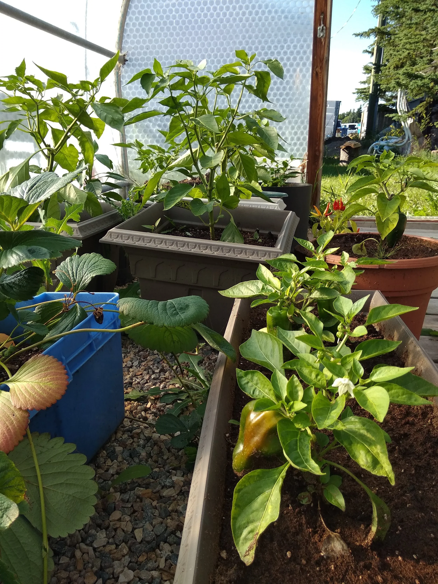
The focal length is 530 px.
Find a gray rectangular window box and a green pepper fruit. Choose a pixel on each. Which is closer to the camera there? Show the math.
Gray rectangular window box: at (198, 255), depth ≈ 115.4 cm
Green pepper fruit: at (256, 437), depth ≈ 67.5 cm
Comparison: 67.5 < 115.4
Closer: green pepper fruit
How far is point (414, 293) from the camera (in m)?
1.13
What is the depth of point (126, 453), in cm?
94.4
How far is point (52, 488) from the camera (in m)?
0.71
